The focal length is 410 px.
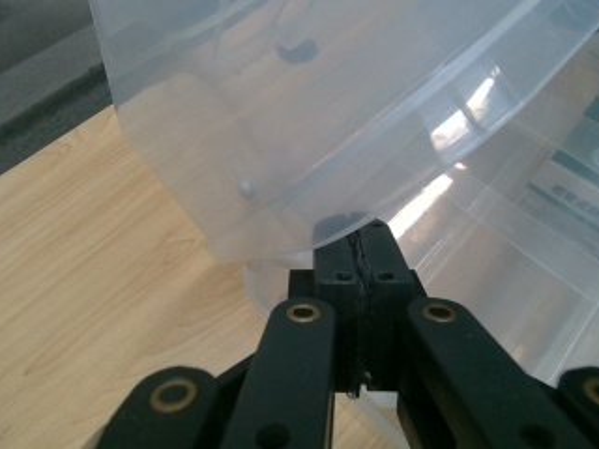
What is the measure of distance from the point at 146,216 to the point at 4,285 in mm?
123

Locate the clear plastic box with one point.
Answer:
[433,131]

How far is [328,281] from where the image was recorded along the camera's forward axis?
83 mm

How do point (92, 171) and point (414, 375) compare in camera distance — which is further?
point (92, 171)

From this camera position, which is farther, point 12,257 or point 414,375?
point 12,257

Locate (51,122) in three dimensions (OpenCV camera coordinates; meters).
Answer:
(-0.712, -0.293, 1.171)

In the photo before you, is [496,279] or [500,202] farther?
[500,202]

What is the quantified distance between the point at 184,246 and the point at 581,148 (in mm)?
389

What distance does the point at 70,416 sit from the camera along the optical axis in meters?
0.29

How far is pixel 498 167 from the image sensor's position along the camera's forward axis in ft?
1.25

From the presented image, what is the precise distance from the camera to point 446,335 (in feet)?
0.22

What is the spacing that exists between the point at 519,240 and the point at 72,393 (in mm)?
373

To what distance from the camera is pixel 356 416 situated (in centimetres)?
28.2

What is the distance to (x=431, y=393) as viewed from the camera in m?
0.06

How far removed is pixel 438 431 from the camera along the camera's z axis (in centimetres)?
6.5

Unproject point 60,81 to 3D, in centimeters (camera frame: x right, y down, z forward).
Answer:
(-72.8, -43.7, 124.4)

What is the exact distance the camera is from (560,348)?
300 millimetres

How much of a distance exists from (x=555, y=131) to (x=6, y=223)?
0.53 metres
